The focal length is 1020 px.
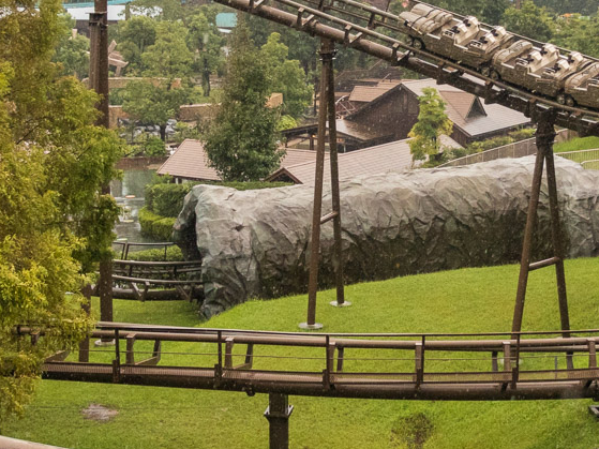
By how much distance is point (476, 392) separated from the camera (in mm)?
14907

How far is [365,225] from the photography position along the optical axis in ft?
86.8

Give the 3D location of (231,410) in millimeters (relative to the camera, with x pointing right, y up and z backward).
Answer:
(-1213, -3432, -19358)

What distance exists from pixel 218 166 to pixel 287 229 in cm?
1040

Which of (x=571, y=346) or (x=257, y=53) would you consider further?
(x=257, y=53)

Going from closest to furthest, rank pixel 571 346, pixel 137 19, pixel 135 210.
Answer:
pixel 571 346 < pixel 135 210 < pixel 137 19

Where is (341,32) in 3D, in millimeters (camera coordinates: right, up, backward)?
(816, 3749, -19738)

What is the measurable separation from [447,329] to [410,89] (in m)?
21.9

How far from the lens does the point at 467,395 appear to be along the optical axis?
49.0ft

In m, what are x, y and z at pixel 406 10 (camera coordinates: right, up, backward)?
(2.28, 4.57, -21.38)

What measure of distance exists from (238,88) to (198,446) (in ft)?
59.9

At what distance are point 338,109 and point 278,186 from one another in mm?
20140

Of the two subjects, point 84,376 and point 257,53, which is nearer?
point 84,376

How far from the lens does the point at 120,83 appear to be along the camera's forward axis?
53.2 metres

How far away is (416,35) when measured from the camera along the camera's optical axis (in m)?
19.5

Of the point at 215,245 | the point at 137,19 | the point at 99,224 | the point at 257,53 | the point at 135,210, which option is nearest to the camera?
the point at 99,224

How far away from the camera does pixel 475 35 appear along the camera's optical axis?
62.2 feet

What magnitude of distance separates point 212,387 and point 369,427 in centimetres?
396

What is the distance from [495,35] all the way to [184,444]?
932 cm

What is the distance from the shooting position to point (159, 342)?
1680 cm

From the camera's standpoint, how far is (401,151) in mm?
38491

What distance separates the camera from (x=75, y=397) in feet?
65.4

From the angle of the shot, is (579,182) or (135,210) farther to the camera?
(135,210)
